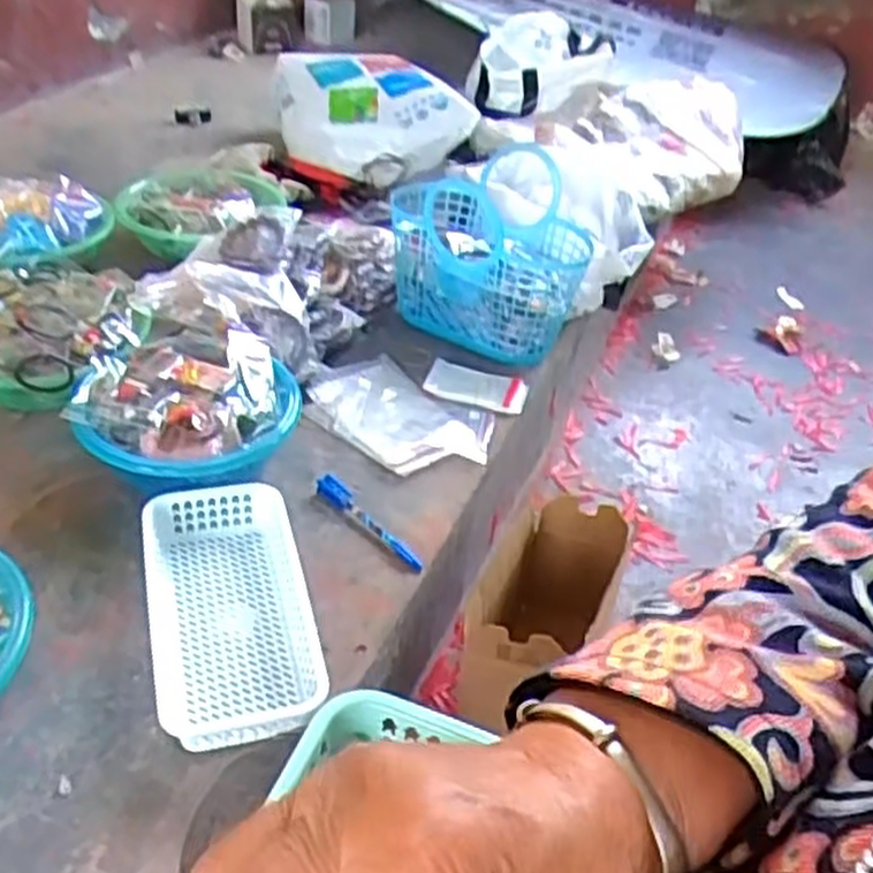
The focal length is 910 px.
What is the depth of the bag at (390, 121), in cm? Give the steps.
Opposite edges: (278, 112), (480, 118)
Actual size ≈ 38.4 cm
Apparent size = √((480 − 278)² + (118 − 112)²) = 202 px
Distance from the camera = focal length × actual size ÷ apparent size = 910 × 38.4 ÷ 202 = 173.0 cm
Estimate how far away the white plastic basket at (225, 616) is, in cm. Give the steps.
Opposite edges: (218, 486), (248, 743)
Actual size ≈ 22.9 cm
Apparent size = √((248 − 218)² + (743 − 486)²) = 259 px
Distance from the camera = focal length × actual size ÷ apparent size = 910 × 22.9 ÷ 259 = 80.5 cm
